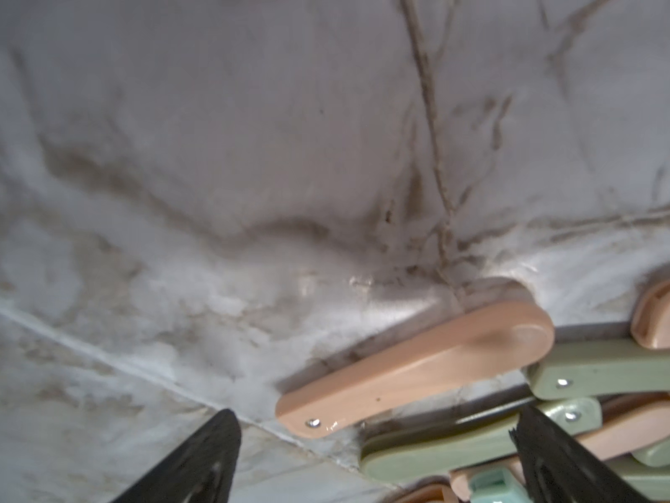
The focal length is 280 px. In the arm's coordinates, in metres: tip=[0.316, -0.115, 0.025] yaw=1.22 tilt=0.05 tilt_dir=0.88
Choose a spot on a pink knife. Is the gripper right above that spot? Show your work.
Pink knife: at (416, 370)
Going straight down, the gripper lands at: (376, 405)
Error right in the image ≈ 0.013 m
Error up in the image ≈ 0.017 m
Image right, in the arm's axes = (cos(yaw), sin(yaw)) = (cos(1.22), sin(1.22)) = (0.344, 0.939)
Image up, in the arm's axes = (-sin(yaw), cos(yaw)) = (-0.939, 0.344)
Move = error right × image right + error up × image up = 0.013 × (0.344, 0.939) + 0.017 × (-0.939, 0.344) = (-0.011, 0.018) m
Target = tip + move = (0.316, -0.115) + (-0.011, 0.018) = (0.305, -0.097) m
Length of the move = √((-0.011)² + 0.018²) = 0.021 m
Lined up (within 0.02 m)? 0.021 ≥ 0.02, so no
